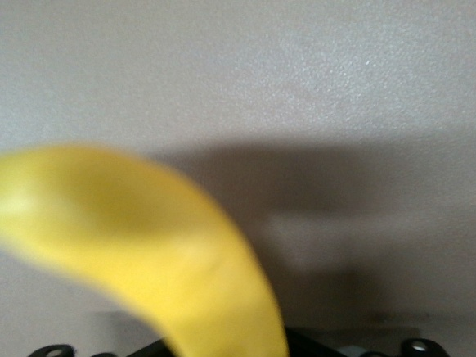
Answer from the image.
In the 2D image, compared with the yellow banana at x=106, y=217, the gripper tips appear lower.
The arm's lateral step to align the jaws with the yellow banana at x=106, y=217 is 3.6 centimeters to the left.
